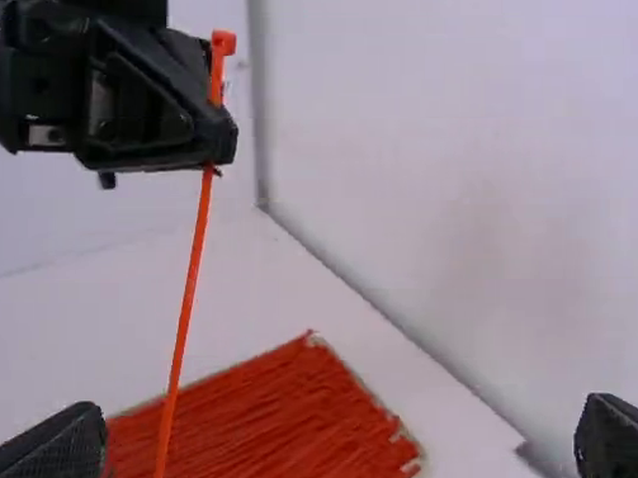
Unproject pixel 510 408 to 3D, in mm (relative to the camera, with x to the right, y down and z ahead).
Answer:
(251, 223, 638)

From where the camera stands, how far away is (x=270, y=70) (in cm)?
94.0

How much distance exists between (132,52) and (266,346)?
0.572 metres

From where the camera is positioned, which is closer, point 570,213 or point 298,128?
point 570,213

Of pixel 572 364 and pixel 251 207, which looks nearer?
pixel 572 364

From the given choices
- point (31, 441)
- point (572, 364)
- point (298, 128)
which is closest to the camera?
point (31, 441)

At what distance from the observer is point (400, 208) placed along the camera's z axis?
2.394 feet

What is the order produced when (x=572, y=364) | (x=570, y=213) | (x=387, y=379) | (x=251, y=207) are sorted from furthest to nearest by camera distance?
1. (x=251, y=207)
2. (x=387, y=379)
3. (x=572, y=364)
4. (x=570, y=213)

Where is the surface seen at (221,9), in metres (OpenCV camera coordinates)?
(-0.168, -0.397, 0.869)

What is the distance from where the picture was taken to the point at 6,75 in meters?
0.209

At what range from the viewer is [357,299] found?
82.9cm

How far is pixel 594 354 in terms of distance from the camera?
517 mm

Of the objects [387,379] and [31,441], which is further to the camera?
[387,379]

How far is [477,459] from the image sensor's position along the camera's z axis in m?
0.576

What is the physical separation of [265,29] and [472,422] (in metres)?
0.746

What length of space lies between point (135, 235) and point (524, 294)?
0.705 metres

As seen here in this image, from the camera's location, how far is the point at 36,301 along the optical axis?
793 millimetres

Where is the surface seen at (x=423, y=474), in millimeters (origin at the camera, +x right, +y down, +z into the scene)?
(118, 268, 556)

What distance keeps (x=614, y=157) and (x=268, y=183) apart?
0.721 metres

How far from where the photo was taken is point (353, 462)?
0.555 m

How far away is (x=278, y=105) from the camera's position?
95.1cm

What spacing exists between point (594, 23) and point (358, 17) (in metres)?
0.347

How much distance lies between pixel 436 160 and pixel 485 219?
0.103 meters
